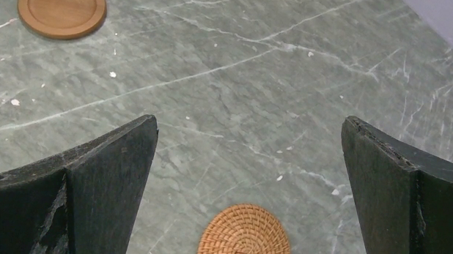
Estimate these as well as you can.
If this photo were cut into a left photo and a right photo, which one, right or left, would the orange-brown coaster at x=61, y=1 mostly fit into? left
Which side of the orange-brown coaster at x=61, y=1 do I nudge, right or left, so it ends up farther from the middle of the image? right
